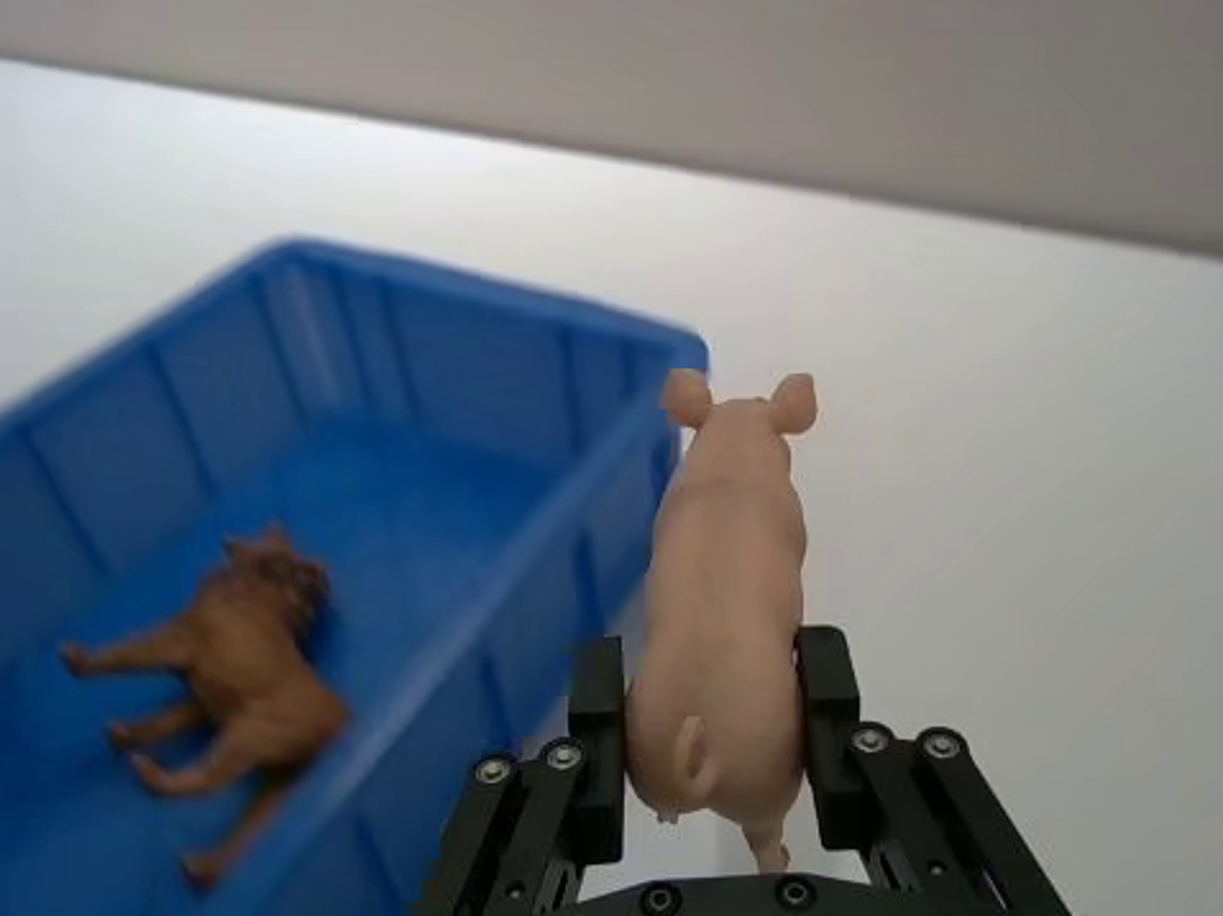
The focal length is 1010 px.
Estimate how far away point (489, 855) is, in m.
0.134
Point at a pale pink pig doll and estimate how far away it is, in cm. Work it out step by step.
Location: (725, 576)
Endpoints: (644, 615), (803, 622)
Apparent size = √((803 - 644)² + (622 - 615)²) = 159 px
Actual size ≈ 2.7 cm
Depth = focal length · actual size / apparent size = 1010 · 2.7 / 159 = 17.2 cm
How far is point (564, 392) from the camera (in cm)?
34.8
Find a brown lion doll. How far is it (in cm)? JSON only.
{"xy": [228, 679], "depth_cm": 26.8}
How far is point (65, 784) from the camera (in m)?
0.275
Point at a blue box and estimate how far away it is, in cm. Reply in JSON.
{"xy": [21, 489], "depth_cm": 29.7}
